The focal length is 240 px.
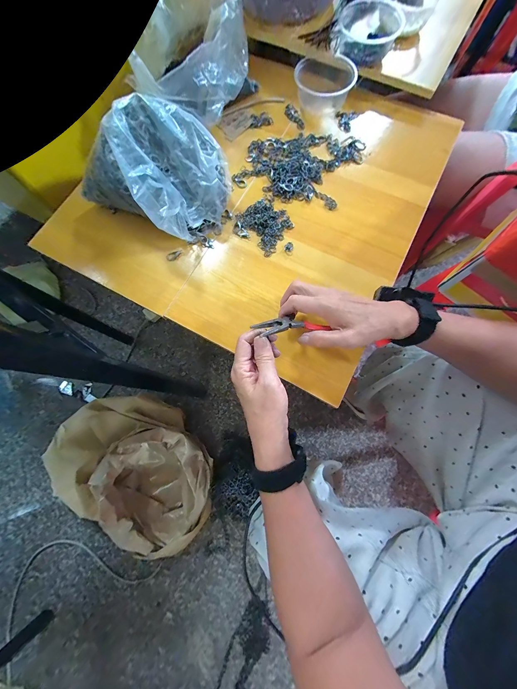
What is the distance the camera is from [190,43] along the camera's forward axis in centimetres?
47.8

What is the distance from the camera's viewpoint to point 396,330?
27.5cm

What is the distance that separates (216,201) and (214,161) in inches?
2.01

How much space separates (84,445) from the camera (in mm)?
682

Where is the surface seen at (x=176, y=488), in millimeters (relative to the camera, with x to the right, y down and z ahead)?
(-261, 461, 768)

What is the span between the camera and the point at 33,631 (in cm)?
68.7

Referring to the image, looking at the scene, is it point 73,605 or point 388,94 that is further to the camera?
point 73,605

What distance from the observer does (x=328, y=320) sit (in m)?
0.284

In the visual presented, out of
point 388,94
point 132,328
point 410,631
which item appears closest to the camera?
point 410,631

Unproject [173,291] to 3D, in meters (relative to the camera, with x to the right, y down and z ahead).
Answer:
(-0.136, -0.086, 0.386)

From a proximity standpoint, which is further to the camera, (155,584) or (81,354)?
(155,584)

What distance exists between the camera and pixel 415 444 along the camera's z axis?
472 millimetres

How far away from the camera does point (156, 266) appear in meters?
0.399

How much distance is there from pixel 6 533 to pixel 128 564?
0.401 meters

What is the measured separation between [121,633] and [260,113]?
1.353 meters

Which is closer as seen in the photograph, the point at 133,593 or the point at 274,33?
the point at 274,33

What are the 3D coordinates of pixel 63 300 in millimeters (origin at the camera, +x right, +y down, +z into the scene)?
(-774, -176, 957)

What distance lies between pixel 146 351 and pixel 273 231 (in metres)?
0.696

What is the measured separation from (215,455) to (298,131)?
860mm

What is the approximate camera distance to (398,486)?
2.457 ft

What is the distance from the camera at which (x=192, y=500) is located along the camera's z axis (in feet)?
2.328

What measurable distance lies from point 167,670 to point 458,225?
1.446m

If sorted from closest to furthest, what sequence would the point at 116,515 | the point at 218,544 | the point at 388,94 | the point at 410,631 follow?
the point at 410,631 → the point at 388,94 → the point at 116,515 → the point at 218,544
